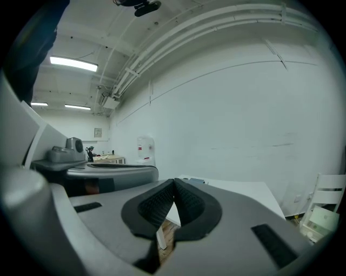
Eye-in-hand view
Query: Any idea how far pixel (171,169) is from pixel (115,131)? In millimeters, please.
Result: approx. 3485 mm
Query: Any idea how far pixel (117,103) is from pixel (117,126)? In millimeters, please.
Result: approx. 1053 mm
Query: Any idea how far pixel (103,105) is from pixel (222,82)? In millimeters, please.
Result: approx. 4115 mm
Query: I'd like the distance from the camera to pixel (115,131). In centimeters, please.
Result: approx. 339.5 cm
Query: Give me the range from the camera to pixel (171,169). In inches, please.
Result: approx. 53.5 in
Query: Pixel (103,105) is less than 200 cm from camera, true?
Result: no
